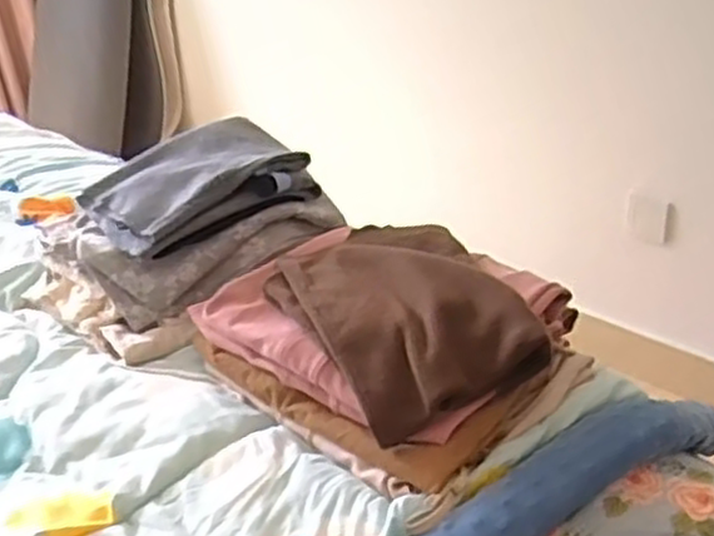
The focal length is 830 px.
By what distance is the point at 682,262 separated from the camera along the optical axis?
1561 millimetres

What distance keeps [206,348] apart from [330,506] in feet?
0.80

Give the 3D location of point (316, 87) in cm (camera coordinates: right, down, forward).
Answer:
(-10.8, -48.9, 229.9)

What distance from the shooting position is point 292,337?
2.431 ft

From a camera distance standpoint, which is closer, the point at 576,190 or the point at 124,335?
the point at 124,335

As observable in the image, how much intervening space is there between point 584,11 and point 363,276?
3.408ft

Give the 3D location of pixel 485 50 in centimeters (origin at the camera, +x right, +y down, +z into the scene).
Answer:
(28.5, -47.8, 185.3)

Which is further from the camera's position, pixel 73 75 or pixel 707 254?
pixel 73 75

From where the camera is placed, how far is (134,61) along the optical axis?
248.1 centimetres

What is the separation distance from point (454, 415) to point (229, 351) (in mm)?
239

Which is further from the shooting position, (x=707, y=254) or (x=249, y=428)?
(x=707, y=254)

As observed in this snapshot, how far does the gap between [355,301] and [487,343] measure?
13.1 centimetres

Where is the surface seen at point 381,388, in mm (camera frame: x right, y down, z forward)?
(20, 99, 673)

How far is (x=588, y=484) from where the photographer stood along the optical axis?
25.15 inches

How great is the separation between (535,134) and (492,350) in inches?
46.20

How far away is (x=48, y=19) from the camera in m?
2.49

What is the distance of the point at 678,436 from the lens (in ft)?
2.32

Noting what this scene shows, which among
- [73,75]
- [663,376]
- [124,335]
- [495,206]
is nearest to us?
[124,335]

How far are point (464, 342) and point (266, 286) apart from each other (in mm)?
220

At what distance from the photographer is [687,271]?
156.1 cm

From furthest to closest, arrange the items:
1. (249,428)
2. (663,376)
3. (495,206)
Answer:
(495,206) > (663,376) > (249,428)

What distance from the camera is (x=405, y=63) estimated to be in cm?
204.3

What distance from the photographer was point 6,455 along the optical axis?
2.478ft
